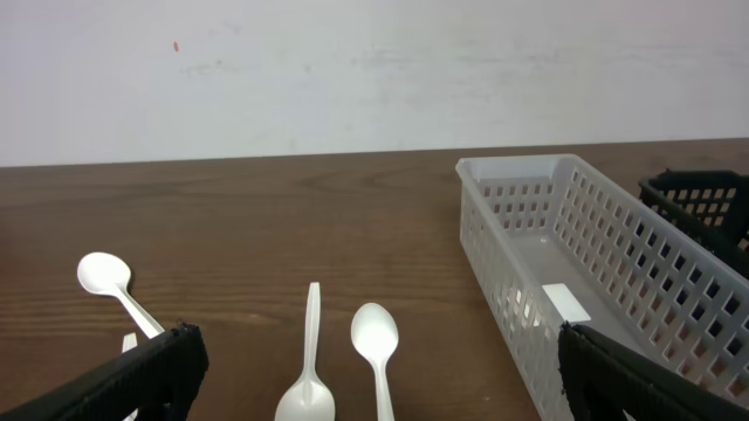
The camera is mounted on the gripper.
Question: After going 100 mm forward, am I still short of the black container at (698, 198)?
A. No
B. Yes
Answer: B

Question: Is the white container at (557, 229) within a radius of 800 mm around the gripper fingertips?
A. Yes
B. No
Answer: A

Question: How far does the white plastic spoon at (102, 268) lie from the point of view of this shot?
A. 368 mm
B. 176 mm
Answer: A

Question: Which way should I jog the tool to line it up with the black container at (698, 198), left or right?
A. left
B. right
Answer: B

Question: Estimate the left/right move needed to align the gripper with the white plastic spoon at (102, 268).
A. left by 269 mm
B. right by 269 mm
Answer: A

